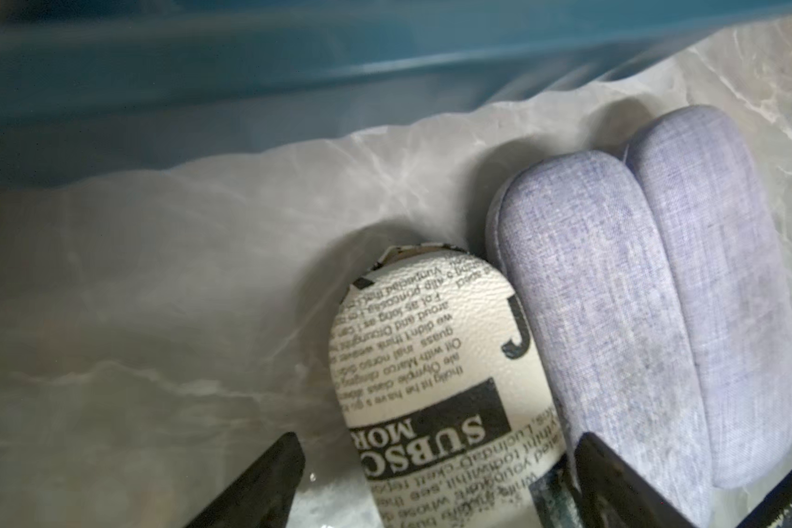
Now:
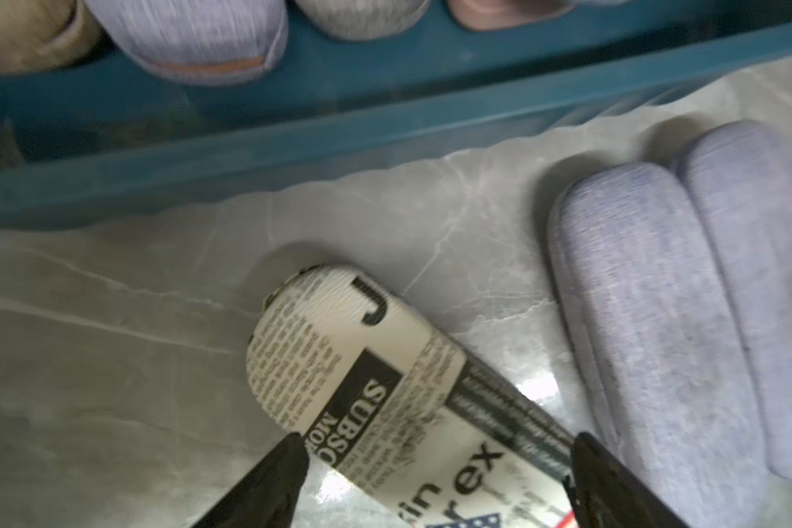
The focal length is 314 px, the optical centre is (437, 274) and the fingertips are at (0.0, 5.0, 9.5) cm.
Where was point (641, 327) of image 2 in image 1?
[597, 358]
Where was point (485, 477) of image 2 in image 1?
out of view
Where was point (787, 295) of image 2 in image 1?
[738, 306]
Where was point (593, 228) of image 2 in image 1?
[542, 235]
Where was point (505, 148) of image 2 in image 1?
[434, 126]
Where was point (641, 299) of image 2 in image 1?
[597, 323]
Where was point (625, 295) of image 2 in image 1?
[579, 320]
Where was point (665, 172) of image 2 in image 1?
[620, 164]
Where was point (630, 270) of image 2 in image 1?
[584, 288]
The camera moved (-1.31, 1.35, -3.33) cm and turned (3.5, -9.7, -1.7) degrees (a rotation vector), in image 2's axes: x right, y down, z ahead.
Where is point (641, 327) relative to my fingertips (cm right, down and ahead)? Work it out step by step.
Same point in image 1: (597, 358)
Lens distortion: small
Without the rotation = (597, 358) rotated by (-3.5, 9.7, 1.7) degrees = (672, 396)
Disparity in y = 396 - 327 = 69 px
Pixels from centre = 396 - 274 = 122 px
Depth = (focal length * move down - pixels from centre * move ahead) / disparity = (314 * 1.35 - 122 * (-3.33)) / 69 = (423.9 - (-406.26)) / 69 = 830.16 / 69 = 12.0 cm
Right of the camera = (x - centre x) * depth / focal length = (641 - 437) * 12.0 / 314 = 7.8 cm
Down from the camera = (y - centre y) * depth / focal length = (327 - 274) * 12.0 / 314 = 2.0 cm
From the fingertips = (right, down, depth) - fingertips = (7.8, 2.0, 12.0) - (0.0, 5.0, 9.5) = (7.8, -3.0, 2.5) cm
Would the fingertips close on that exact spot? no
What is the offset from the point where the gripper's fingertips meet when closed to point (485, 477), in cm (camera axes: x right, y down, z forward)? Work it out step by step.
Same point in image 1: out of view, so can't triangulate
Depth ~ 10.3 cm
Right of the camera ~ 1.6 cm
Down from the camera ~ 6.2 cm
From the fingertips = (right, down, depth) - fingertips = (1.6, 6.2, 10.3) - (0.0, 5.0, 9.5) = (1.6, 1.2, 0.8) cm
Would the fingertips close on that exact spot? maybe
